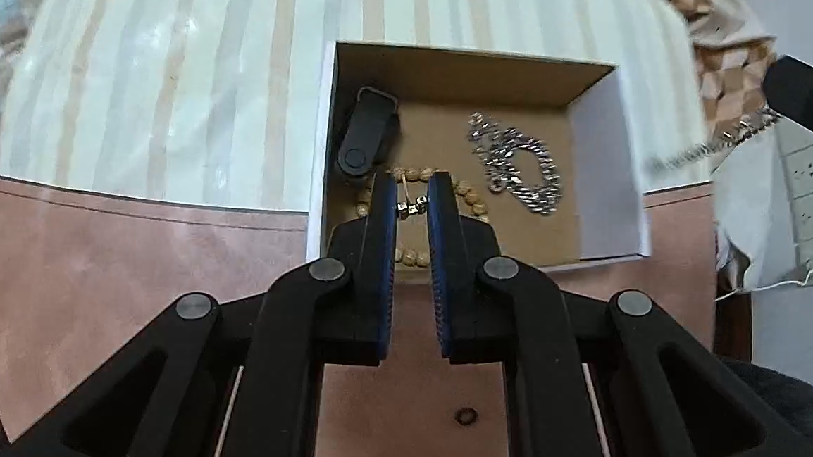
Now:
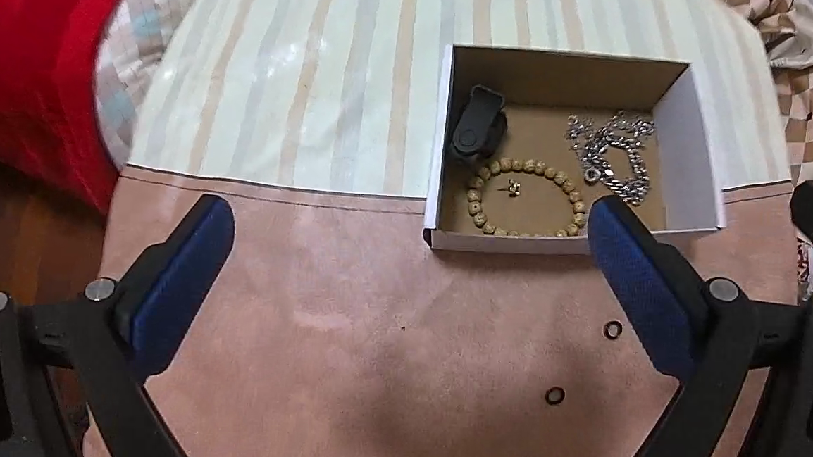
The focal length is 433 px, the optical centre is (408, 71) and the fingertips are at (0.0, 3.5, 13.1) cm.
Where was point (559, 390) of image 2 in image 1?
[470, 411]
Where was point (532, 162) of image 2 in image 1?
[429, 170]
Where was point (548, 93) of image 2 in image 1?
[448, 86]
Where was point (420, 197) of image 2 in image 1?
[302, 211]
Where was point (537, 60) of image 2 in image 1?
[437, 56]
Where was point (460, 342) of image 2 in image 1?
[359, 367]
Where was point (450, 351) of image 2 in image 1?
[348, 376]
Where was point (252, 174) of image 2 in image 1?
[119, 184]
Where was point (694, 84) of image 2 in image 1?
[617, 83]
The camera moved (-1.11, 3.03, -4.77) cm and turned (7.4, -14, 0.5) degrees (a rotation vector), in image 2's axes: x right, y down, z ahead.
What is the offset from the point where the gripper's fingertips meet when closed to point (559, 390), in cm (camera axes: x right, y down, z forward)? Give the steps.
Same point in image 1: (470, 411)
Lens distortion: too large to triangulate
Estimated depth ≈ 21.2 cm
Right of the camera ≈ 9.8 cm
Down from the camera ≈ 20.8 cm
Offset = (right, down, depth) - fingertips = (9.8, 20.8, 21.2) - (0.0, 3.5, 13.1) = (9.8, 17.3, 8.1) cm
Between the fingers? no
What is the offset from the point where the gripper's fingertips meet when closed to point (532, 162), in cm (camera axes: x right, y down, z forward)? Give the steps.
Same point in image 1: (429, 170)
Lens distortion: small
Without the rotation = (429, 170) rotated by (-7.4, 14, -0.5) degrees = (543, 236)
Disparity in y = 236 - 162 = 74 px
Pixels from centre = 236 - 71 = 165 px
Depth = (focal length · move down - pixels from centre · move ahead) / disparity = (433 · 3.03 - 165 · (-4.77)) / 74 = (1311.99 - (-787.05)) / 74 = 2099.04 / 74 = 28.4 cm
Right of the camera ≈ 8.5 cm
Down from the camera ≈ 6.2 cm
Offset = (right, down, depth) - fingertips = (8.5, 6.2, 28.4) - (0.0, 3.5, 13.1) = (8.5, 2.7, 15.3) cm
Between the fingers? no
